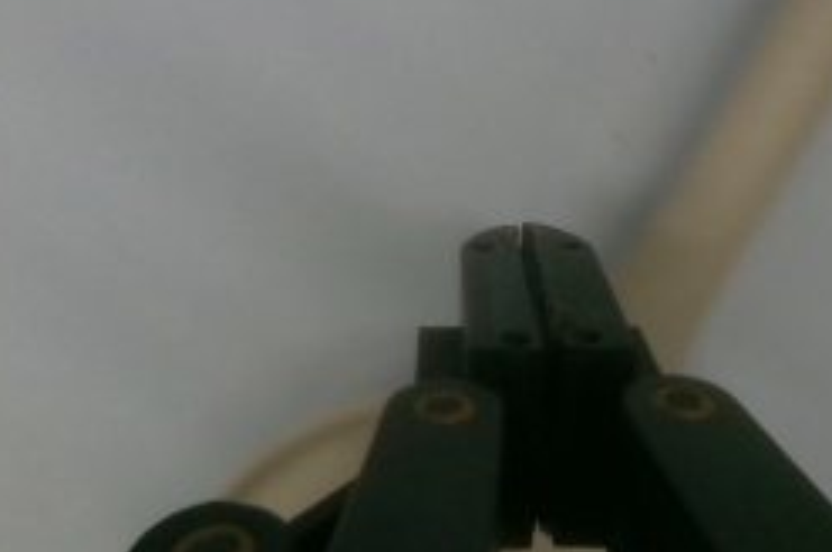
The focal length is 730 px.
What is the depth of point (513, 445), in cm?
7.9
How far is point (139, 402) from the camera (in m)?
0.137
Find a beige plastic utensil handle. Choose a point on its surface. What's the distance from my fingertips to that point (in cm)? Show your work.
Where the fingertips would meet: pixel (510, 291), depth: about 11.2 cm
Beige plastic utensil handle: pixel (698, 227), depth: about 12.1 cm
Forward = object depth - fingertip depth = 12.1 - 11.2 = 0.9 cm
Right of the fingertips: about 3.2 cm
Down from the fingertips: about -1.0 cm
Total distance = sqrt(forward^2 + right^2 + down^2) = sqrt(0.9^2 + 3.2^2 + (-1.0)^2) = 3.5 cm
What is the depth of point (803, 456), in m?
0.122
